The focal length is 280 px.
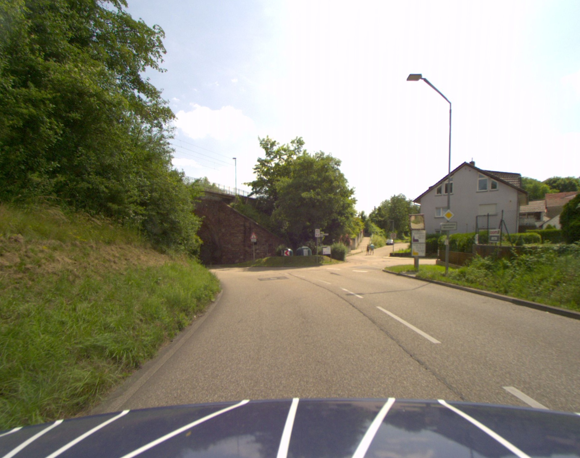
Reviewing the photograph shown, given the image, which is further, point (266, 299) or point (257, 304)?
point (266, 299)

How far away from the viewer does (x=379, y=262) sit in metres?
26.8

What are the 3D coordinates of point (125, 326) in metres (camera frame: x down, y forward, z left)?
(1.64, 4.66, 2.74)

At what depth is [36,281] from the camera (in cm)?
457

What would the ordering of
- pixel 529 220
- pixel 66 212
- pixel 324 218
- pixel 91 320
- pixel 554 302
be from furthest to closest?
pixel 529 220
pixel 324 218
pixel 66 212
pixel 554 302
pixel 91 320

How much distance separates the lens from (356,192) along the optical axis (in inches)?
1920

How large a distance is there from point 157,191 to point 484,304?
12.3m

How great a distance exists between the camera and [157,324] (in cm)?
526

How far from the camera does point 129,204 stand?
9.63 meters

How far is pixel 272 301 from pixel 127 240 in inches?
208

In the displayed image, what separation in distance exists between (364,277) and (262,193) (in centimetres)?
2699

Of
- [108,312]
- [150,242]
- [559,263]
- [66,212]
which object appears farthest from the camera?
[150,242]

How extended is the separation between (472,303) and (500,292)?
50.9 inches

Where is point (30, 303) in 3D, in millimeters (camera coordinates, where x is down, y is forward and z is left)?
(1042, 3932, 3596)

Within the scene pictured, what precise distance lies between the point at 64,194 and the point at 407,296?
34.1 feet

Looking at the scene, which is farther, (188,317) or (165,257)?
(165,257)

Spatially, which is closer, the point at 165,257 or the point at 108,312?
the point at 108,312

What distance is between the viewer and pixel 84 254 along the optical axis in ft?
21.4

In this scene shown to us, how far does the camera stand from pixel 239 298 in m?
10.6

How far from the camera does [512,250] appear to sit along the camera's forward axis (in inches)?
383

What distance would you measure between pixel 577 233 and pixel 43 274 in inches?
524

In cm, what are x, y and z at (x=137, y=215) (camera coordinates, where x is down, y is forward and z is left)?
(-40, 953, 500)

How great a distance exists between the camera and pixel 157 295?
685 cm
